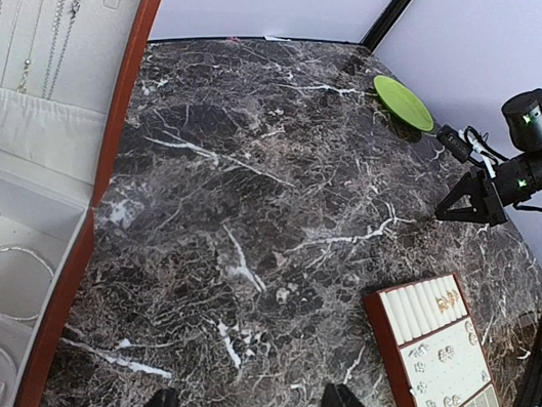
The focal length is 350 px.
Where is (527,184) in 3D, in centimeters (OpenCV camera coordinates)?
(34.0, -2.9, 38.1)

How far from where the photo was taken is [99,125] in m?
0.190

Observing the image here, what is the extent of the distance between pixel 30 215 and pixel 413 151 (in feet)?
1.864

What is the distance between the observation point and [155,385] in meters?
0.218

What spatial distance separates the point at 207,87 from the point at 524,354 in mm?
624

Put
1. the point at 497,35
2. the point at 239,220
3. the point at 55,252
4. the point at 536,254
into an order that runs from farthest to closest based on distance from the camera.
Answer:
the point at 536,254
the point at 497,35
the point at 239,220
the point at 55,252

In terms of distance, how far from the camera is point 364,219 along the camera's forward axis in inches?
16.39

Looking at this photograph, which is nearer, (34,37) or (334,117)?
(34,37)

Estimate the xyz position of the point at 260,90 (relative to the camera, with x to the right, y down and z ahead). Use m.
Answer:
(-0.013, -0.157, 0.474)

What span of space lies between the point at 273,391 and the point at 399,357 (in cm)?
12.9

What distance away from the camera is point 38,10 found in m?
0.148

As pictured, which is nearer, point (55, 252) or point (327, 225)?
point (55, 252)

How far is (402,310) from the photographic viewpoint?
33.4 cm

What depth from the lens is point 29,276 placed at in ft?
0.694

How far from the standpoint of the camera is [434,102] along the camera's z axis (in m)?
0.789

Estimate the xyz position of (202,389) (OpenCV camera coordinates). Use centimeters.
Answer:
(-4.9, 13.7, 23.2)

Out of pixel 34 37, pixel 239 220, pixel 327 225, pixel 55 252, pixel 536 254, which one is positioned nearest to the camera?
pixel 34 37

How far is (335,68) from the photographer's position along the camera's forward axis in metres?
0.629

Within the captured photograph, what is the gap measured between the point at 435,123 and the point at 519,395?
569mm

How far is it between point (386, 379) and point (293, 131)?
1.030 feet

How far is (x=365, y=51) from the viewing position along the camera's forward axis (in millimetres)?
767

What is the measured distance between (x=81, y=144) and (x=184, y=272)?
135 millimetres

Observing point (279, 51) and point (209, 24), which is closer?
point (209, 24)
